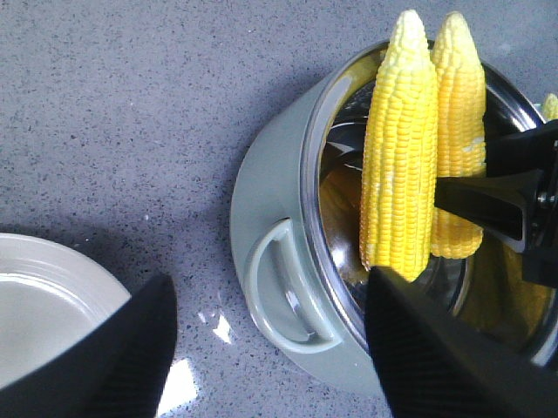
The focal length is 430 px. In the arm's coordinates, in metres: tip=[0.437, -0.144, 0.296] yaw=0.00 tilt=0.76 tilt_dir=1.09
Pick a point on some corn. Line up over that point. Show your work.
Corn: pixel (399, 138)
Spot straight below the gripper: (140, 307)
Offset right in the image: about 0.124 m
Offset up in the image: about 0.099 m
Image right, in the arm's axes = (cos(yaw), sin(yaw)) = (cos(0.00), sin(0.00)) = (1.000, 0.000)
Image up, in the arm's axes = (-sin(yaw), cos(yaw)) = (0.000, 1.000)
Move = offset right * image right + offset up * image up = 0.124 * (1.000, 0.000) + 0.099 * (0.000, 1.000) = (0.124, 0.099) m
Goal = tip + move = (0.437, -0.144) + (0.124, 0.099) = (0.561, -0.045) m
Distance to move = sqrt(0.124^2 + 0.099^2) = 0.159 m
Already lined up (within 0.02 m)? 0.159 >= 0.02, so no
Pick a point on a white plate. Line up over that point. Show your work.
White plate: pixel (57, 293)
Spot straight below the gripper: (140, 307)
Offset right in the image: about -0.053 m
Offset up in the image: about 0.007 m
Image right, in the arm's axes = (cos(yaw), sin(yaw)) = (cos(0.00), sin(0.00)) = (1.000, 0.000)
Image up, in the arm's axes = (-sin(yaw), cos(yaw)) = (0.000, 1.000)
Move = offset right * image right + offset up * image up = -0.053 * (1.000, 0.000) + 0.007 * (0.000, 1.000) = (-0.053, 0.007) m
Goal = tip + move = (0.437, -0.144) + (-0.053, 0.007) = (0.384, -0.137) m
Distance to move = sqrt((-0.053)^2 + 0.007^2) = 0.053 m
Already lined up (within 0.02 m)? 0.053 >= 0.02, so no
